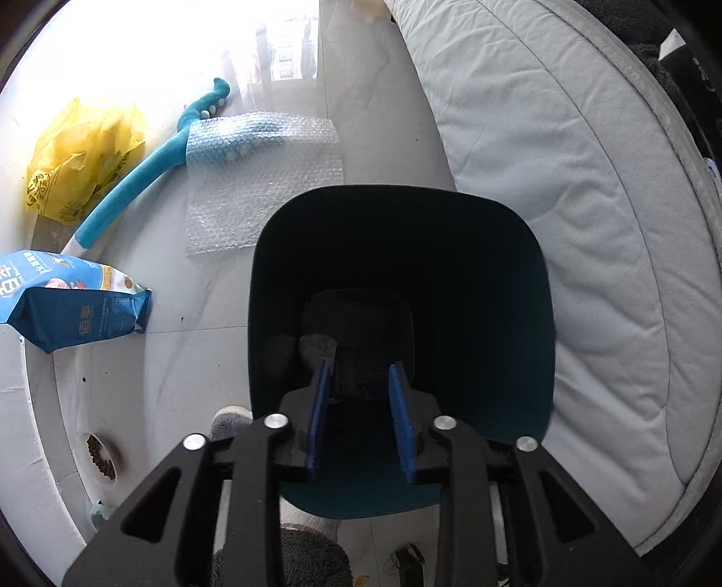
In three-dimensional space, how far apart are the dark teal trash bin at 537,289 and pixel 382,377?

~28.1 centimetres

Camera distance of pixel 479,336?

~28.4 centimetres

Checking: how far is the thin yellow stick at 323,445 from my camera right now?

This photo doesn't show any thin yellow stick.

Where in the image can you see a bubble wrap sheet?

266,181

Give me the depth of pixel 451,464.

~6.1 centimetres

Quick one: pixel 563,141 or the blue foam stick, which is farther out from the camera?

the blue foam stick

